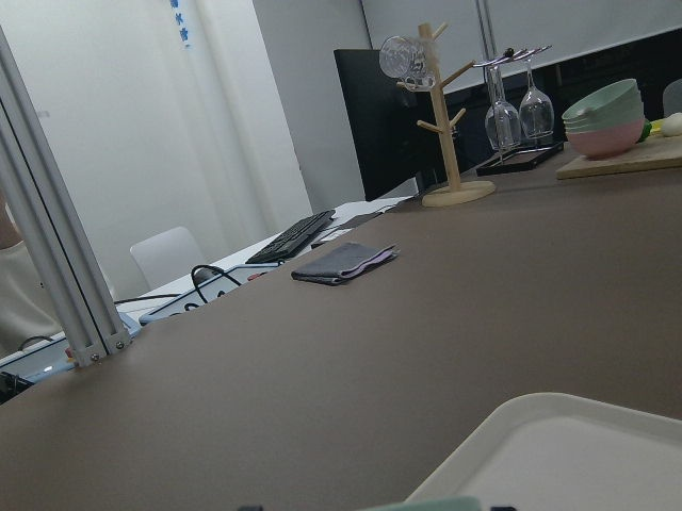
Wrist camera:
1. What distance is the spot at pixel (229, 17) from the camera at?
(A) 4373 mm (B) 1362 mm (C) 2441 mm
(C) 2441 mm
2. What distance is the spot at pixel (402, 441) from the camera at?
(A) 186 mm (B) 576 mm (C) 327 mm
(C) 327 mm
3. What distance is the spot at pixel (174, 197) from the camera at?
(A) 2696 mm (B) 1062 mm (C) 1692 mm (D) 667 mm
(A) 2696 mm
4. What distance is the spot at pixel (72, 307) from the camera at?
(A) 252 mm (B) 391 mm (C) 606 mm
(C) 606 mm
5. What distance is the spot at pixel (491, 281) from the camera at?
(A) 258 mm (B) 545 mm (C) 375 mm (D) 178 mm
(B) 545 mm
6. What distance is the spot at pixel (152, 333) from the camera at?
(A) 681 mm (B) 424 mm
(A) 681 mm
